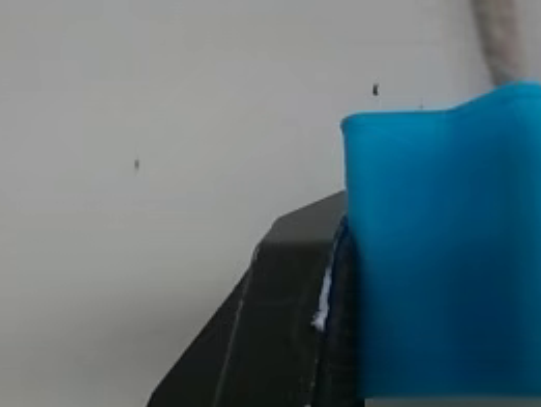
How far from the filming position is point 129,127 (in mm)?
111

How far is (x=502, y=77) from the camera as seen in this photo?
0.101m

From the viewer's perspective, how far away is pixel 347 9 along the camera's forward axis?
0.351ft

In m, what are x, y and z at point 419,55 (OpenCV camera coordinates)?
(0.019, -0.019, 0.104)

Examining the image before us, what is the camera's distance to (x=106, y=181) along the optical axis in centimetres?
11.0

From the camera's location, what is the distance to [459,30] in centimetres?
10.3

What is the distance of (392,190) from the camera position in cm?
8.2

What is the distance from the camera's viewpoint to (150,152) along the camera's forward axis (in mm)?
110

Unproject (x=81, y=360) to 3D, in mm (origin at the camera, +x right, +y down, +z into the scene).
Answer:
(-23, 19, 106)

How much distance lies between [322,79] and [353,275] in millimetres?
34

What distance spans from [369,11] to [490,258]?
1.69 inches

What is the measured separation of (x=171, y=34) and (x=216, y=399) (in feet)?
0.198

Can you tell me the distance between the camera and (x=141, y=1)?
11.4 cm

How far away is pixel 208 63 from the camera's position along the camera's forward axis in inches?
4.33

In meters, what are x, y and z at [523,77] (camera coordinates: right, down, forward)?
(0.032, -0.016, 0.101)

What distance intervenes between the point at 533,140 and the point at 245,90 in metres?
0.044

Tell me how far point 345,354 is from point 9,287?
0.053m
